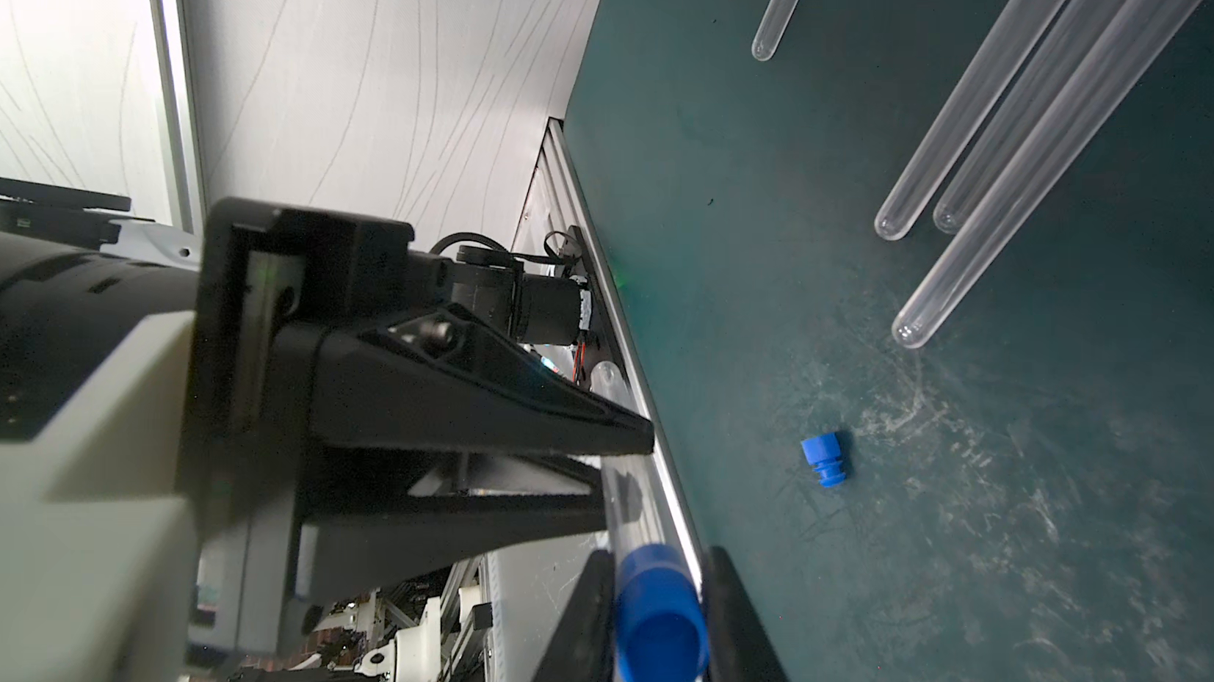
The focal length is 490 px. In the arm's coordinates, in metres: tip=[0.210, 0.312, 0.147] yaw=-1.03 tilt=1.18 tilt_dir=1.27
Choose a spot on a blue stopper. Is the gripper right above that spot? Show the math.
Blue stopper: pixel (657, 619)
Going straight down, the gripper lands at: (1011, 532)
Offset right in the image ≈ 0.019 m (as if seen from straight overhead; perspective puts the point's pixel left of the landing spot)
Offset up in the image ≈ -0.002 m
Image right, in the arm's axes = (cos(yaw), sin(yaw)) = (cos(-1.03), sin(-1.03)) = (0.515, -0.857)
Image up, in the arm's axes = (-sin(yaw), cos(yaw)) = (0.857, 0.515)
Move = offset right × image right + offset up × image up = 0.019 × (0.515, -0.857) + (-0.002) × (0.857, 0.515) = (0.008, -0.017) m
Target = tip + move = (0.210, 0.312) + (0.008, -0.017) = (0.218, 0.295) m
Distance to move = √(0.008² + (-0.017)²) = 0.019 m
Lined up (within 0.02 m)? 0.019 < 0.02, so yes
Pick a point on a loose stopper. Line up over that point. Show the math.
Loose stopper: pixel (825, 456)
Going straight down, the gripper lands at: (1011, 532)
Offset right in the image ≈ -0.062 m
Offset up in the image ≈ 0.022 m
Image right, in the arm's axes = (cos(yaw), sin(yaw)) = (cos(-1.03), sin(-1.03)) = (0.515, -0.857)
Image up, in the arm's axes = (-sin(yaw), cos(yaw)) = (0.857, 0.515)
Move = offset right × image right + offset up × image up = -0.062 × (0.515, -0.857) + 0.022 × (0.857, 0.515) = (-0.013, 0.064) m
Target = tip + move = (0.210, 0.312) + (-0.013, 0.064) = (0.197, 0.376) m
Distance to move = √((-0.013)² + 0.064²) = 0.065 m
Lined up before moving (within 0.02 m)? 0.065 ≥ 0.02, so no
